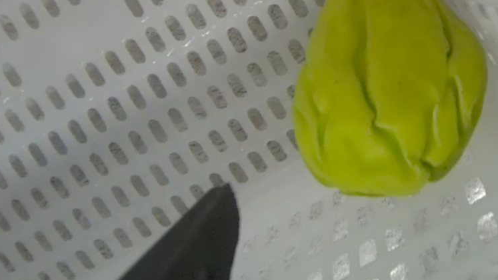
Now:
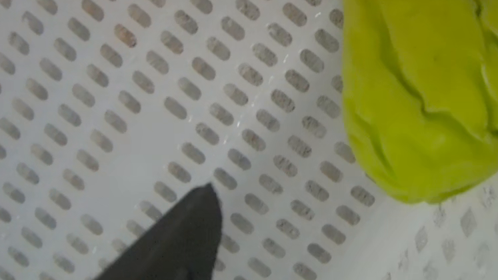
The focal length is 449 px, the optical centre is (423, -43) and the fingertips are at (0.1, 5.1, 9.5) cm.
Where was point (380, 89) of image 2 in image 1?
[342, 87]
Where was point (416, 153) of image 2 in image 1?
[352, 154]
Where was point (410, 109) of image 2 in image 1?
[362, 116]
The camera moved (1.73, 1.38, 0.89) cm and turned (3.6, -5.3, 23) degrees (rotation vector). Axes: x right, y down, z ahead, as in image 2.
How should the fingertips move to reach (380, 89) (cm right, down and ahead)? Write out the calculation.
Match in image 1: (342, 87)
Lens distortion: small
Without the rotation = (342, 87) rotated by (-3.6, 5.3, -23) degrees = (445, 130)
Disparity in x = 445 - 380 = 65 px
Pixels from centre = 445 - 423 = 22 px
Depth = (focal length * move right - pixels from centre * move ahead) / disparity = (449 * 1.73 - 22 * 0.89) / 65 = (776.77 - 19.58) / 65 = 757.19 / 65 = 11.6 cm
Right of the camera ≈ -1.1 cm
Down from the camera ≈ 3.2 cm
From the fingertips = (right, down, depth) - fingertips = (-1.1, 3.2, 11.6) - (0.1, 5.1, 9.5) = (-1.2, -1.9, 2.1) cm
Between the fingers? no
